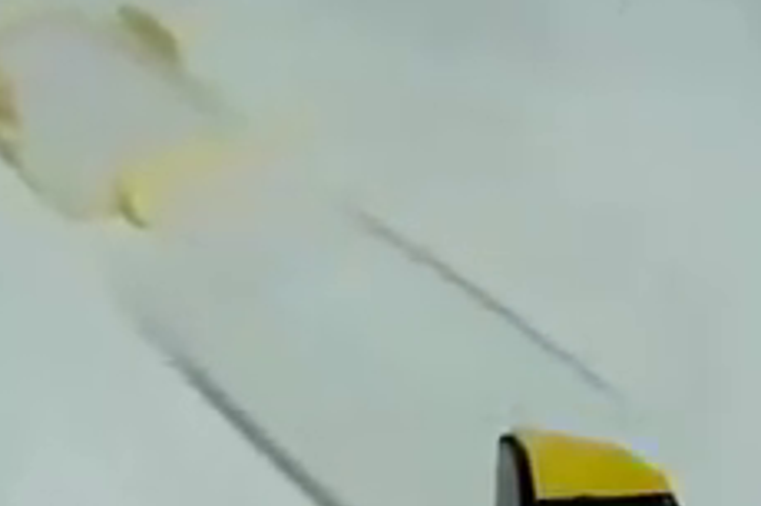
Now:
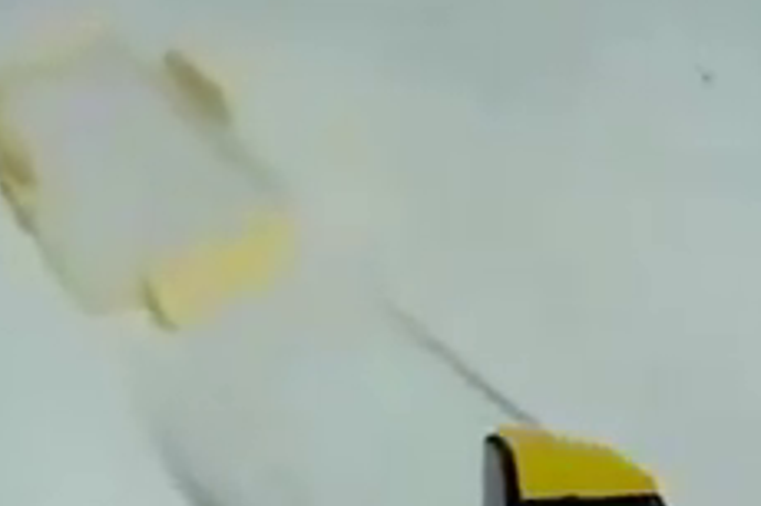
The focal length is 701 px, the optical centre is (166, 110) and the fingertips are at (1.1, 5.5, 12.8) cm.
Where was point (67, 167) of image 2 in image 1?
[41, 105]
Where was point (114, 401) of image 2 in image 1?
[101, 292]
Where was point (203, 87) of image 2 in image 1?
[159, 35]
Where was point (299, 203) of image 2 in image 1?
[258, 128]
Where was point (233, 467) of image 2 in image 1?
[217, 343]
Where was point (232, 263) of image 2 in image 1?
[197, 175]
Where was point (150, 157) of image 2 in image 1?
[116, 95]
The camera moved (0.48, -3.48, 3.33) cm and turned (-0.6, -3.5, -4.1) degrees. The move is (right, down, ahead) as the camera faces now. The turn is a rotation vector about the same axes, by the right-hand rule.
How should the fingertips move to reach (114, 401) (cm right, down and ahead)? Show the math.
In image 1: (101, 292)
Lens distortion: too large to triangulate
Depth by eye ≈ 22.7 cm
Right of the camera ≈ -1.8 cm
Down from the camera ≈ 10.1 cm
Offset = (right, down, depth) − fingertips = (-1.8, 10.1, 22.7) − (1.1, 5.5, 12.8) = (-2.9, 4.6, 9.9) cm
Between the fingers? no
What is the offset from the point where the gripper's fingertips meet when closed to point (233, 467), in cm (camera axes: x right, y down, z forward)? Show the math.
In image 1: (217, 343)
Lens distortion: too large to triangulate
Depth by eye ≈ 20.5 cm
Right of the camera ≈ 2.2 cm
Down from the camera ≈ 11.6 cm
Offset = (right, down, depth) − fingertips = (2.2, 11.6, 20.5) − (1.1, 5.5, 12.8) = (1.1, 6.1, 7.7) cm
Between the fingers? no
